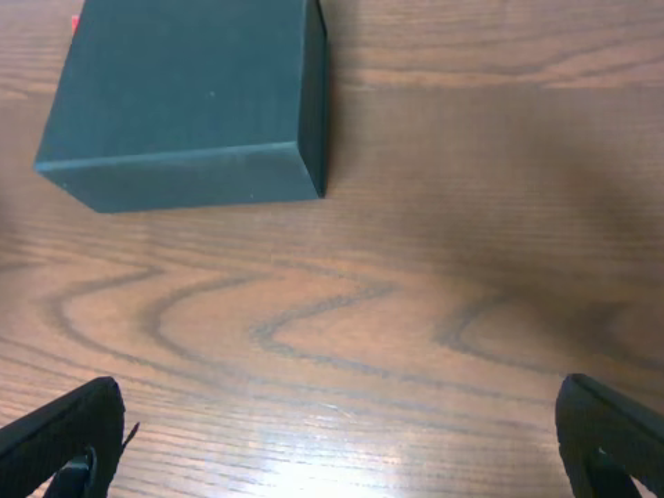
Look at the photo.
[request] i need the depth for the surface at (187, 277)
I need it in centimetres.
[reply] Close to 37.2 cm.
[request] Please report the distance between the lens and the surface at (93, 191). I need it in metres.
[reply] Roughly 0.354 m from the viewpoint.
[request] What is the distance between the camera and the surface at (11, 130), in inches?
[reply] Around 18.3 in.
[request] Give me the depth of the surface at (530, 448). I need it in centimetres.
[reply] Approximately 28.7 cm.
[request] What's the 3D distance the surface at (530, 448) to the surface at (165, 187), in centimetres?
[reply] 31.6 cm
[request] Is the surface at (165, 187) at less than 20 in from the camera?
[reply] yes
